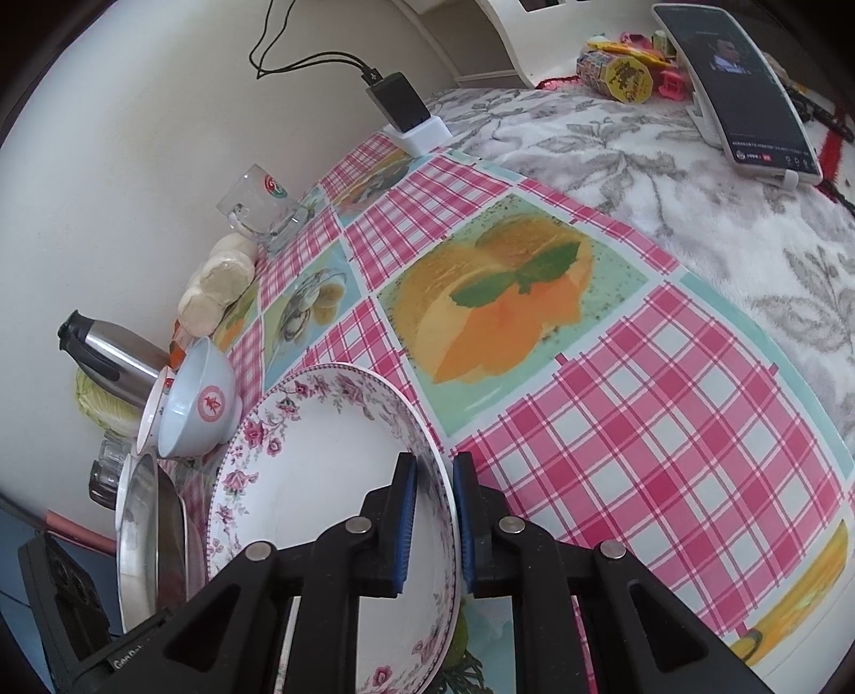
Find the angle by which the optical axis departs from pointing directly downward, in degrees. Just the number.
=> 45
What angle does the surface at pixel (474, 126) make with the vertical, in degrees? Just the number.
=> 90
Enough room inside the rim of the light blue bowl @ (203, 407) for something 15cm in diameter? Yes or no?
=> no
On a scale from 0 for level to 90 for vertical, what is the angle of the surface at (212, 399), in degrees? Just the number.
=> 73
